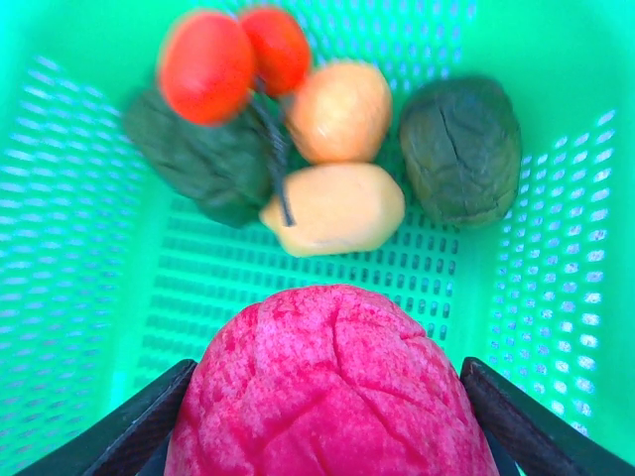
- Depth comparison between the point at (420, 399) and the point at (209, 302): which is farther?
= point at (209, 302)
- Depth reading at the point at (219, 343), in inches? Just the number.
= 3.4
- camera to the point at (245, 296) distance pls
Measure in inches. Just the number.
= 8.8
